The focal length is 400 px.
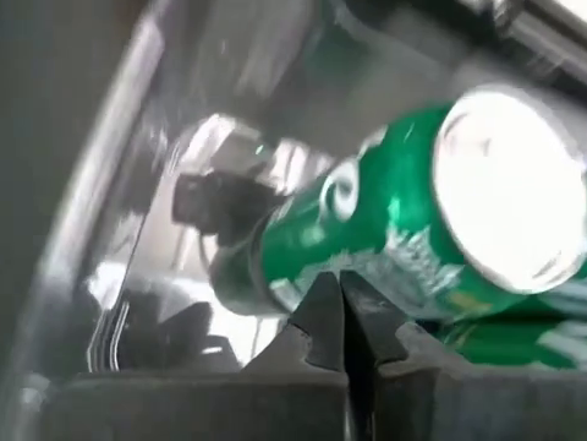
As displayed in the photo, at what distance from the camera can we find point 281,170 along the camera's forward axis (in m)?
0.221

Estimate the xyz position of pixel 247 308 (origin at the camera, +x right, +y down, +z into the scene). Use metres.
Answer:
(-0.022, 0.043, 0.193)

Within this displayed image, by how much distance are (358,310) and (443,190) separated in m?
0.036

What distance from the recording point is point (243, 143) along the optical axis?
8.56 inches

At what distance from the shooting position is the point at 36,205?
0.172m

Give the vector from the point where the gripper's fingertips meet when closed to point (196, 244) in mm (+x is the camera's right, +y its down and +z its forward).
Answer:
(-58, -7, 85)

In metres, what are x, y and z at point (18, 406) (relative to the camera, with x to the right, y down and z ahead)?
(-0.107, 0.073, 0.153)

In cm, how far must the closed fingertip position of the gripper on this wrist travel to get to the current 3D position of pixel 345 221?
2.0

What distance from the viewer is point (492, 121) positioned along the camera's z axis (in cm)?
9.8

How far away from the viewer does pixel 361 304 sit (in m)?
0.081

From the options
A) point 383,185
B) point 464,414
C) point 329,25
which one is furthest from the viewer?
point 329,25

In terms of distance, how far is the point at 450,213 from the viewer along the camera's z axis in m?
0.092

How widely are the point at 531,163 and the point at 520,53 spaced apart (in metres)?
0.280

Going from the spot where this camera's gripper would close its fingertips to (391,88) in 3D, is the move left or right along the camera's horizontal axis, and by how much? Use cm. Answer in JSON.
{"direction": "right", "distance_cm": 5.7}

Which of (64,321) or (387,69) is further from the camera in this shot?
(387,69)

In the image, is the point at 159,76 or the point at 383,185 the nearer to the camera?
the point at 383,185

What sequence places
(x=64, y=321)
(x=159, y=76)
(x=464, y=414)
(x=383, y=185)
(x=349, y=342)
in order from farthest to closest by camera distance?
(x=159, y=76) → (x=64, y=321) → (x=383, y=185) → (x=349, y=342) → (x=464, y=414)

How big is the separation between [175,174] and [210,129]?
33mm

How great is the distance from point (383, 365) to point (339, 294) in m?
0.027

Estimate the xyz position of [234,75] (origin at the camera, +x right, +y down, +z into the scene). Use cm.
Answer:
(-3.4, -8.3, 22.6)

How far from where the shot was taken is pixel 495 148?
3.86 inches

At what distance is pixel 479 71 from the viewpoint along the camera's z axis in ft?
1.017

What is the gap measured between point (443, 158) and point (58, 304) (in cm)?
16.2

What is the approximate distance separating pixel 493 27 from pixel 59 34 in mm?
297

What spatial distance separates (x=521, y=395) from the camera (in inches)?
1.31

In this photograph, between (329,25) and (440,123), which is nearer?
(440,123)

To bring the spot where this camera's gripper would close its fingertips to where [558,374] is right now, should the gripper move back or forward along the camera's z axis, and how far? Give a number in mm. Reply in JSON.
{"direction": "back", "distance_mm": 74}
